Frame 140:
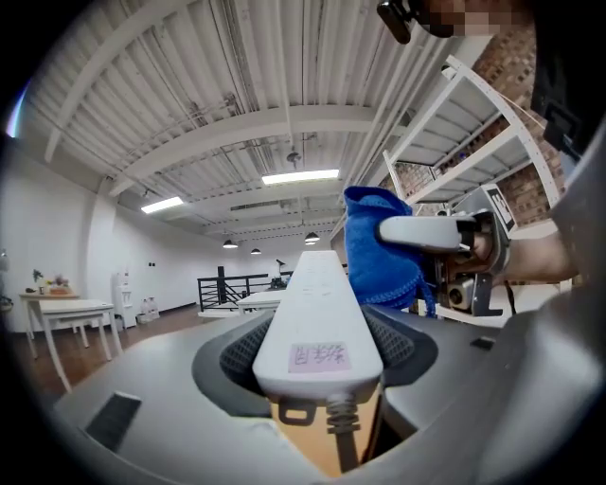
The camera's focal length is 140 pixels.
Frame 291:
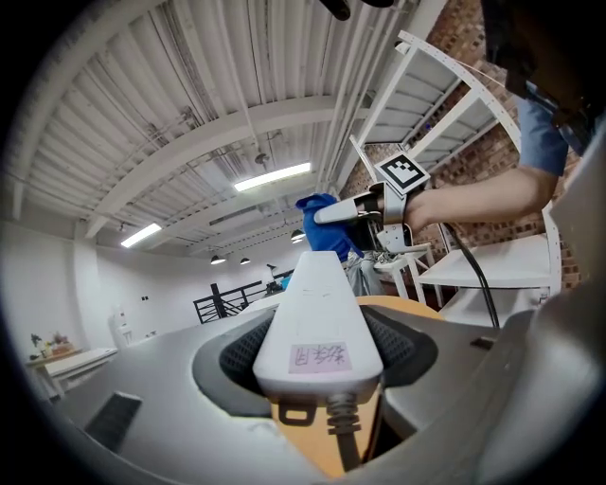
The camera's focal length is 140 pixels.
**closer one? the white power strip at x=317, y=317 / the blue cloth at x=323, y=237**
That's the white power strip.

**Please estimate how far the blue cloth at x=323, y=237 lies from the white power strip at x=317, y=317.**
Best guess: 0.14 metres.

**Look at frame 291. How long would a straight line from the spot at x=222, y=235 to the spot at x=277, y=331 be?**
Estimated: 4.62 metres.

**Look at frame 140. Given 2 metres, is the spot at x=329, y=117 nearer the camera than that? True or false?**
True.

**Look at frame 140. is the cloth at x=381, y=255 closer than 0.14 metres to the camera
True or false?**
True.

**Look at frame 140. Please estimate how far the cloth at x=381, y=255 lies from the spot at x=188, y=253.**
About 4.93 metres, straight-line.

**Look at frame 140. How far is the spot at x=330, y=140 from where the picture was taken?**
Around 1.98 metres.

